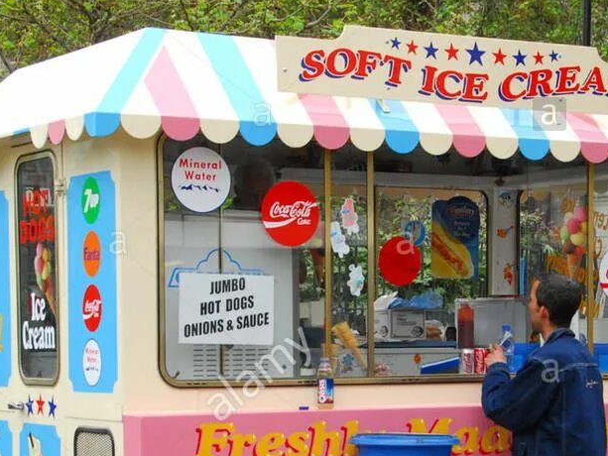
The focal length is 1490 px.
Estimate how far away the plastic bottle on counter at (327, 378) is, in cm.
716.0
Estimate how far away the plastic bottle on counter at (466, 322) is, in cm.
860.2
